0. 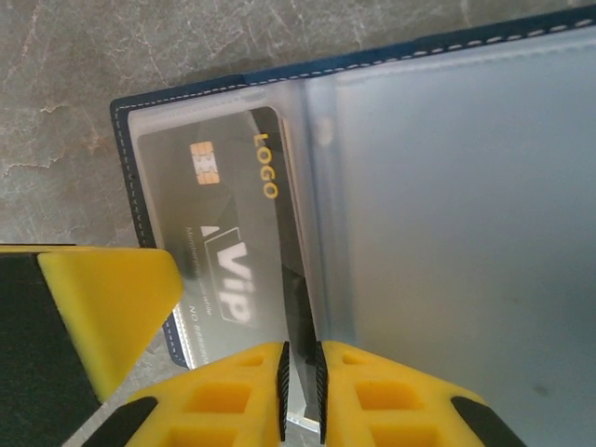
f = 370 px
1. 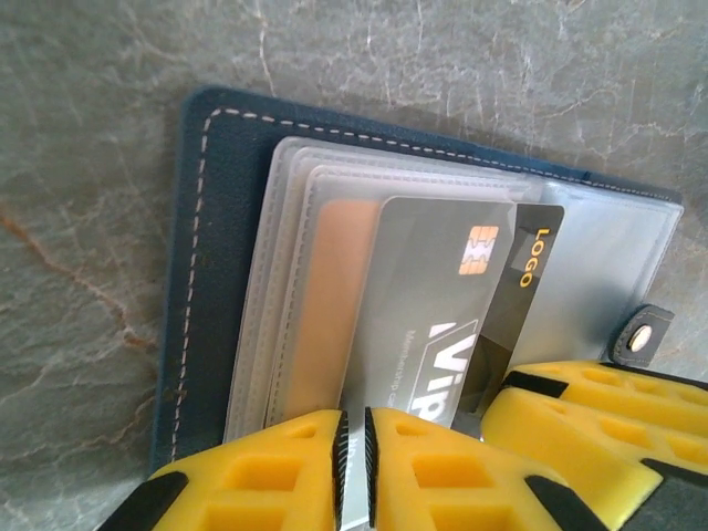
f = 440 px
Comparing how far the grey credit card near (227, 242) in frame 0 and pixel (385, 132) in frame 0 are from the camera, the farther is the grey credit card near (227, 242) in frame 0.
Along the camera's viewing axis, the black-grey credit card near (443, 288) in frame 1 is 92 mm out.
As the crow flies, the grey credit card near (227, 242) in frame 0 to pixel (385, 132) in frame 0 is 52 mm.
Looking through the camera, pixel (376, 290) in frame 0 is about 87 mm away.
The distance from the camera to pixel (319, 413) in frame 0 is 99 mm.
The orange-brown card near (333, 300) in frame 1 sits 80 mm from the camera.
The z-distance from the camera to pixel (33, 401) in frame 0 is 73 mm.
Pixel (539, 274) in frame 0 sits 71 mm from the camera.
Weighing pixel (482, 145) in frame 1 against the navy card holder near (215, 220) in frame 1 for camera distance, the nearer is the navy card holder near (215, 220) in frame 1.
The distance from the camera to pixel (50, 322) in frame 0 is 76 mm.
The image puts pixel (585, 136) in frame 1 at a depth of 116 mm.
